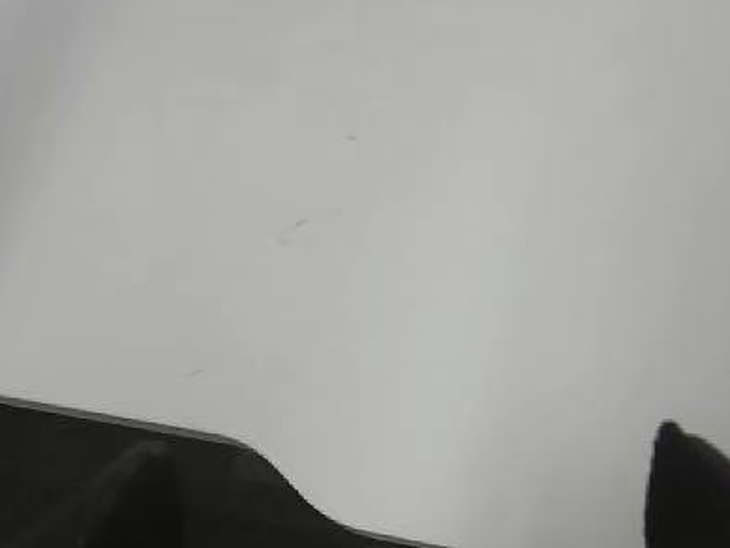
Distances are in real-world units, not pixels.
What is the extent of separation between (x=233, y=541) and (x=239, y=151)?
30.25 inches

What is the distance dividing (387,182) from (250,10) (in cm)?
12.0

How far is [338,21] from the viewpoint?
17.22 inches

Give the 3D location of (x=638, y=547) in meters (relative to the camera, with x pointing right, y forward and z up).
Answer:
(0.096, 0.317, -0.096)

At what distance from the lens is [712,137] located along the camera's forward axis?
1.237 feet

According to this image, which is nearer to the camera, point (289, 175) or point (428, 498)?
point (428, 498)

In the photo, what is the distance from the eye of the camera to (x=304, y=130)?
1.367 ft

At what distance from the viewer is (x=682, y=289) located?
13.89 inches

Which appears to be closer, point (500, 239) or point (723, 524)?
point (723, 524)

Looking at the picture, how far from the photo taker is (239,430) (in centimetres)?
36.3

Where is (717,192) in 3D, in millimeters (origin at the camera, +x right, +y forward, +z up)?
(142, 366, 33)

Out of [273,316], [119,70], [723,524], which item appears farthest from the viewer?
[119,70]

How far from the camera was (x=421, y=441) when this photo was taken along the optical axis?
0.348 metres

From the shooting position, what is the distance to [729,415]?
0.330 metres

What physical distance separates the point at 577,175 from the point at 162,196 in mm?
181

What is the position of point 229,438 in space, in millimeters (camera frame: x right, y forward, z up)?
(-53, 363, -65)

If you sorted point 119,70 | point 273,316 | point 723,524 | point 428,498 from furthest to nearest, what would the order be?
point 119,70
point 273,316
point 428,498
point 723,524

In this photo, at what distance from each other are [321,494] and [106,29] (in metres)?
0.256

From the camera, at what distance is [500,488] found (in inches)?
13.18

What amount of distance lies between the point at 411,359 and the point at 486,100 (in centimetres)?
12.3

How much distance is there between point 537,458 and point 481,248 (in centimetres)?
9.0

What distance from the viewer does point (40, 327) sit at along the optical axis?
0.399 m

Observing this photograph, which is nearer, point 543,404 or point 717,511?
point 717,511
